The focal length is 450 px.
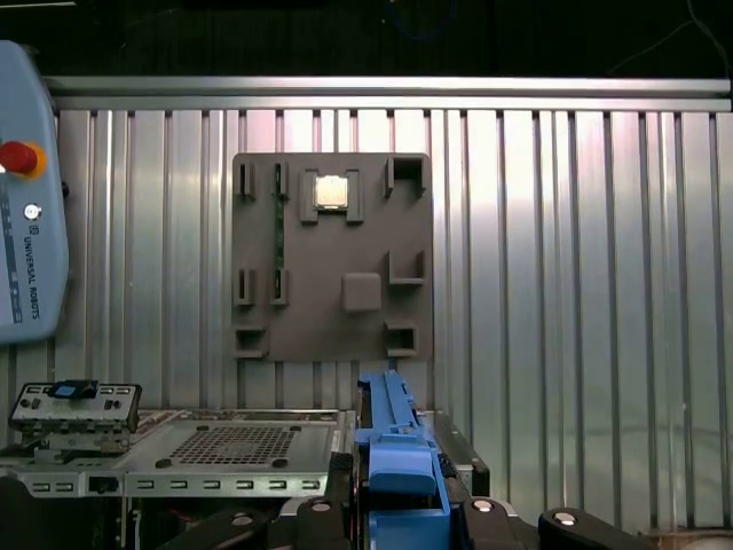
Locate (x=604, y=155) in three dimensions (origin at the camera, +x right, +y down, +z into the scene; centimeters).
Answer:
(26.0, -13.7, 49.3)

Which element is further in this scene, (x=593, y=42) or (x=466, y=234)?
(x=593, y=42)

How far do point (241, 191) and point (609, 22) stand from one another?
4.632 feet

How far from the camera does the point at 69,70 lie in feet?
4.220

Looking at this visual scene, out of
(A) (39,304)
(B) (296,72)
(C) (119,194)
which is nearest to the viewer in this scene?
(A) (39,304)

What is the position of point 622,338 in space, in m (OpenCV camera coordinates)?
(0.275, 0.063, 0.484)

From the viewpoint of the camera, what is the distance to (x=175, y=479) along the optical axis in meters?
0.299

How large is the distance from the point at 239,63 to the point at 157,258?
1030 mm

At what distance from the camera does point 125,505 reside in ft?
1.419

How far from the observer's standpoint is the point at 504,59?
1322 mm

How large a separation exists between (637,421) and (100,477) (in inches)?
19.78

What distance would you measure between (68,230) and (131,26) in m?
1.128

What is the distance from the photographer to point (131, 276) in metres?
0.473

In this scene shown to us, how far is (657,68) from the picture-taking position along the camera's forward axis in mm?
1345

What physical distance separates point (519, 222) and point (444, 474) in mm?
398

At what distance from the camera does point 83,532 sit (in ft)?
1.414

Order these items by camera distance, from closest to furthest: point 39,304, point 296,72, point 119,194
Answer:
point 39,304 → point 119,194 → point 296,72

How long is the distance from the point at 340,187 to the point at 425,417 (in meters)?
0.250

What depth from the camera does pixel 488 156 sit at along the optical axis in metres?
0.489

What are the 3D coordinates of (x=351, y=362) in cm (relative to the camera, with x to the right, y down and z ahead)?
(-1.6, 8.6, 47.4)

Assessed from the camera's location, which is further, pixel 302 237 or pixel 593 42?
pixel 593 42

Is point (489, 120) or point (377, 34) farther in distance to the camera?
point (377, 34)

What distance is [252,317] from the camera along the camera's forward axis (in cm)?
46.4
